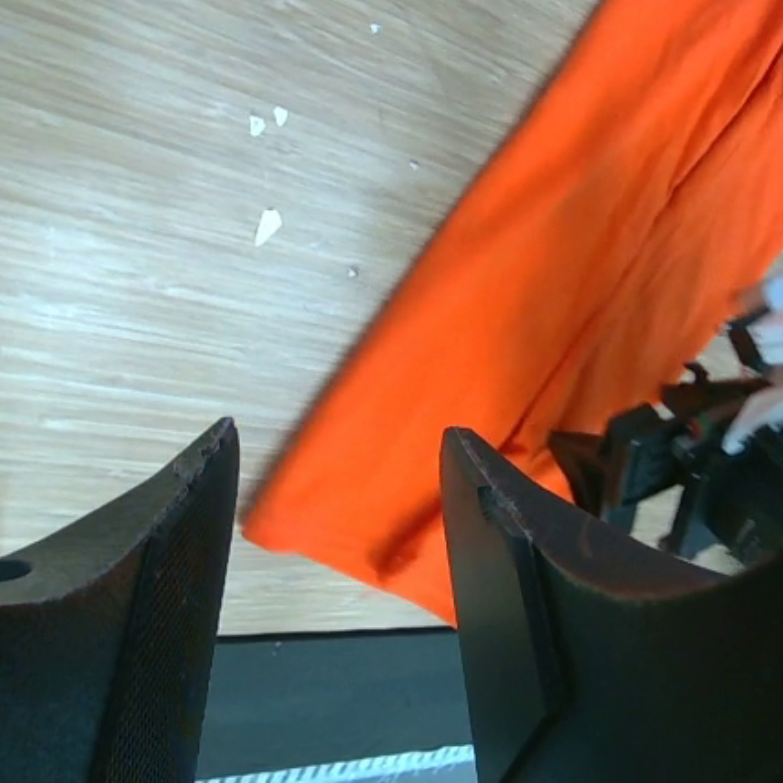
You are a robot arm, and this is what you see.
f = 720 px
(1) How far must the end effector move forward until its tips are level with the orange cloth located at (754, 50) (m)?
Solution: 0.259 meters
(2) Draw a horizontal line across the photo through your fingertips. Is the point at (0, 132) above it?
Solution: yes
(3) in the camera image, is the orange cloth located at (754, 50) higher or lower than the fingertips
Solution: higher
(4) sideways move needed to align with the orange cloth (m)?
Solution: right by 0.203 meters
